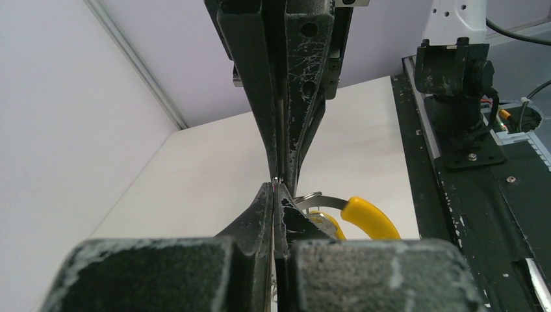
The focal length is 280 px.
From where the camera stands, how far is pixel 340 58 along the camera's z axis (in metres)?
0.172

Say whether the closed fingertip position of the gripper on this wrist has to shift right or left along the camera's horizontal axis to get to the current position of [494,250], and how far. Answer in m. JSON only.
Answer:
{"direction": "right", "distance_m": 0.236}

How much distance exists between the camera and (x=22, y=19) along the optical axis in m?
0.598

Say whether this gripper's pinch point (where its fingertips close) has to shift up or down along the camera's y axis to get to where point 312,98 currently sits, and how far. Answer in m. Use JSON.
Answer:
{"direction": "up", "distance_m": 0.050}

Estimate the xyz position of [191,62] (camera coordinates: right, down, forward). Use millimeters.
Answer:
(-257, -283, 829)

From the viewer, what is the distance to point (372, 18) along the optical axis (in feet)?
2.147

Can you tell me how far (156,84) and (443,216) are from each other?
86.3cm

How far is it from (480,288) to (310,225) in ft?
0.956

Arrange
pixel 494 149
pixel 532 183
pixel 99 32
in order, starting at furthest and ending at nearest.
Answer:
pixel 99 32 > pixel 494 149 > pixel 532 183

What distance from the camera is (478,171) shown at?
37.6cm

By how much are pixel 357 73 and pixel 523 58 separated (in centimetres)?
33.9

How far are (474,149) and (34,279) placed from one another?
820 millimetres

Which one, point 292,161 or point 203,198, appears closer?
point 292,161

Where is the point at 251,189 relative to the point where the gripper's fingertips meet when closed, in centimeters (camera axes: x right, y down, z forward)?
(-5.0, 4.4, 40.1)

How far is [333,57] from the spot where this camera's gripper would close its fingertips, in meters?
0.089

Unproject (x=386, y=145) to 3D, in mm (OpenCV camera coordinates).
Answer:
(192, -23, 493)

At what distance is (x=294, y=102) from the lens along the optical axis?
0.153m

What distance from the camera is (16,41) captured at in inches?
22.95

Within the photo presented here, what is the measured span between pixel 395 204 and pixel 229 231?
36.3 cm

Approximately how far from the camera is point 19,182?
55.4 centimetres

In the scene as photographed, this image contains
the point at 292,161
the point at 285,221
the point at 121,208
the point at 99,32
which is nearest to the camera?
the point at 285,221

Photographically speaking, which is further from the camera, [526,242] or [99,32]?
[99,32]

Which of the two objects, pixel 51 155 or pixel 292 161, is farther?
pixel 51 155

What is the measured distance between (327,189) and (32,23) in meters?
0.733

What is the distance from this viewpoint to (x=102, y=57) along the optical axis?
75.5 centimetres

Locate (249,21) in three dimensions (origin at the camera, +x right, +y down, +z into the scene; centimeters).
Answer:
(-1.2, -6.0, 12.4)

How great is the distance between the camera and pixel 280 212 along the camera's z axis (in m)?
0.103
